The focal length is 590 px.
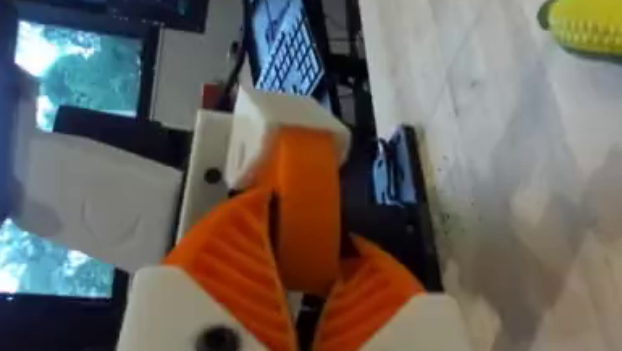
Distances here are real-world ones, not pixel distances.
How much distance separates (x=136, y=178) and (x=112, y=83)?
10.334 ft

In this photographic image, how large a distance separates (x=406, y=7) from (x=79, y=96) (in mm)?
2948

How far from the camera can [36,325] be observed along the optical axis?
5.160 ft

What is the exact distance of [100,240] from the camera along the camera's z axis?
29.5 cm

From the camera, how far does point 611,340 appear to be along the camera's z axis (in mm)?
269

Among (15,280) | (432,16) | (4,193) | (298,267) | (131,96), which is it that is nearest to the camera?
(298,267)

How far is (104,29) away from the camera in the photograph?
338.8 cm

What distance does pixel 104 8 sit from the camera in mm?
3465

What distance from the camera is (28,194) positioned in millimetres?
299

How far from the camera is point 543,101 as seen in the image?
0.337 meters

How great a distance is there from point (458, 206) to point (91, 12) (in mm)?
3472

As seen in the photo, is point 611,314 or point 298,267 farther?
point 611,314

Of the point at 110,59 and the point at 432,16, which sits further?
the point at 110,59

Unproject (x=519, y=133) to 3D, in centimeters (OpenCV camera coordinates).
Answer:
(12.4, -2.5, 35.5)

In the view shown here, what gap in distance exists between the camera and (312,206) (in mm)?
187

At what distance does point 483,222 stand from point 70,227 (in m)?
0.248

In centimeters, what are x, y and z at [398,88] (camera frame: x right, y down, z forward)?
(8.0, -8.0, 54.7)

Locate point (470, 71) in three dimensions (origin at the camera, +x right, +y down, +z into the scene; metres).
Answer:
(0.112, -0.073, 0.420)

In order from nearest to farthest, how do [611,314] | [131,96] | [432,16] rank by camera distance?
[611,314] < [432,16] < [131,96]

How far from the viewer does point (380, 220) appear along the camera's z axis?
1.444 feet

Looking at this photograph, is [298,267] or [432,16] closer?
[298,267]

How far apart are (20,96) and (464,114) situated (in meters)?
0.286

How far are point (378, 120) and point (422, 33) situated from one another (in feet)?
0.342
